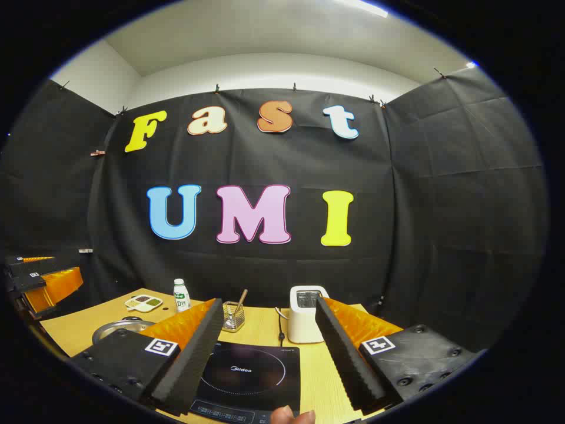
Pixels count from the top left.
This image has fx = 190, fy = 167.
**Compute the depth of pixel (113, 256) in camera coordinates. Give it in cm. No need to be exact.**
79

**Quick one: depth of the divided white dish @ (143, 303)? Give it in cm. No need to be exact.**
61

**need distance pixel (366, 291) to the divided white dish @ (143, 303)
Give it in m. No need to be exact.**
1.20

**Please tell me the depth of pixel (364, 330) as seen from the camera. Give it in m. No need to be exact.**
0.08

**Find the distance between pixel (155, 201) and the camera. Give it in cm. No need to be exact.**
86

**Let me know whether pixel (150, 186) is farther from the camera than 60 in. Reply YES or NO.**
NO

